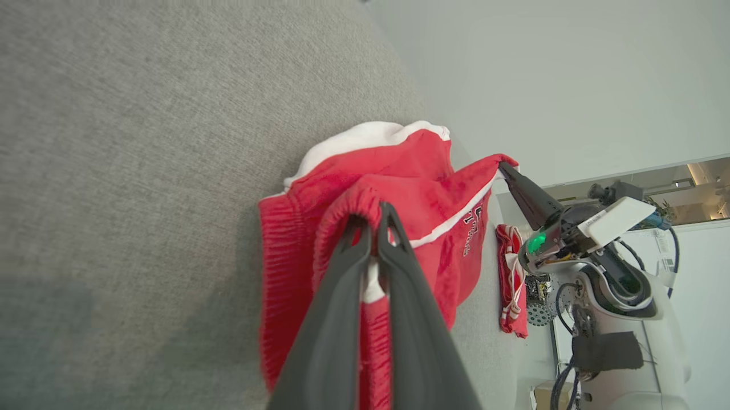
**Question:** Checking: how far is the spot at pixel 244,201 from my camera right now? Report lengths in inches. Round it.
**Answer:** 5

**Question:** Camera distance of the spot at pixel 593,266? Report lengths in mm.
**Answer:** 243

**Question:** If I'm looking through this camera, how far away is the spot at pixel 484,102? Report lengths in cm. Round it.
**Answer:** 76

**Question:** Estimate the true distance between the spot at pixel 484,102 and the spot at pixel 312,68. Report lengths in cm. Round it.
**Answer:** 70

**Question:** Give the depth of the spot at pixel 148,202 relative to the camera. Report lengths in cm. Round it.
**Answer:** 10

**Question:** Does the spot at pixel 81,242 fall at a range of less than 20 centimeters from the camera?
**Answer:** yes

